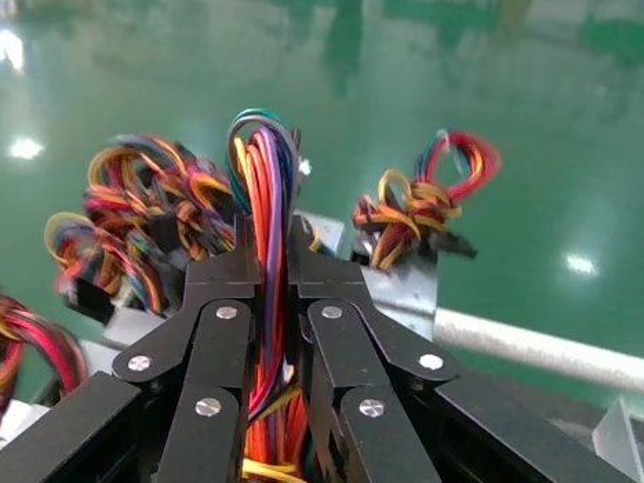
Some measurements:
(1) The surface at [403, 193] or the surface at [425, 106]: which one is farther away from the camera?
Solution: the surface at [425, 106]
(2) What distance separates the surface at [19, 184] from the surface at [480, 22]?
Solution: roughly 3.16m
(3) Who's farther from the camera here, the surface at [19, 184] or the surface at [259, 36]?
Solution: the surface at [259, 36]
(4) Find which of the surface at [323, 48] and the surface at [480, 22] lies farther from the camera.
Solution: the surface at [480, 22]
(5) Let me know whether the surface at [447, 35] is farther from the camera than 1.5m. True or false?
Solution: true
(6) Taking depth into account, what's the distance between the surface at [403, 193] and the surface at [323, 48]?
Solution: roughly 3.21m
